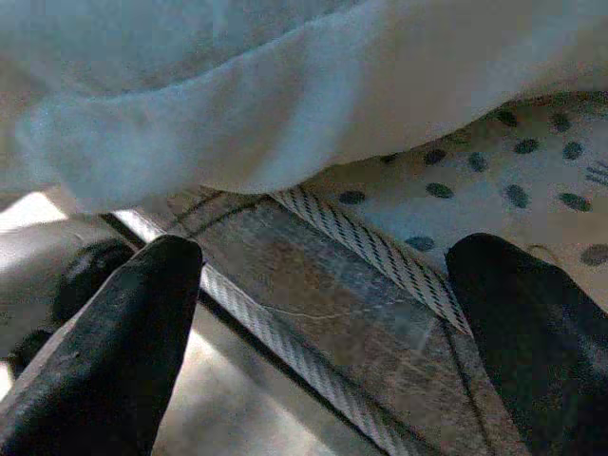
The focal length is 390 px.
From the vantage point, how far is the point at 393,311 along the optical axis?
0.340ft

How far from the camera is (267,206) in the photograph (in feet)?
0.39

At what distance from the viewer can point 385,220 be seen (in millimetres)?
116

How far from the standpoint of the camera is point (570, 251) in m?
0.11

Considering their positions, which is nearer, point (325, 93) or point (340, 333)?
point (325, 93)

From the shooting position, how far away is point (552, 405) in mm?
63

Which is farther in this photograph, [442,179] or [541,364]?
[442,179]

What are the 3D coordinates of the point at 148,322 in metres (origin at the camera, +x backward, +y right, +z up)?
(-0.066, -0.026, -0.017)

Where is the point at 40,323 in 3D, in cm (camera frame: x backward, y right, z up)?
(-29.9, -20.1, -7.6)

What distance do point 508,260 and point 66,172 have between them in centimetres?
8.8

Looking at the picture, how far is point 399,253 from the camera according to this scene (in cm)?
10.5

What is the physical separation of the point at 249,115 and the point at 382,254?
0.178 feet

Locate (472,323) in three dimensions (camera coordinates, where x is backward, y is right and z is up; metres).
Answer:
(-0.089, 0.039, -0.023)

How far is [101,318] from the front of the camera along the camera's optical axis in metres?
0.06

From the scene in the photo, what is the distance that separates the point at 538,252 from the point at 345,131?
2.82 inches

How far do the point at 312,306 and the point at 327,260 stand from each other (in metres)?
0.03

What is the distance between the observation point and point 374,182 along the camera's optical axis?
0.12 meters

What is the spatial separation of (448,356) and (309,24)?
89 millimetres

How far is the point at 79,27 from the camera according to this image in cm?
6.5

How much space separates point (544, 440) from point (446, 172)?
0.251 ft
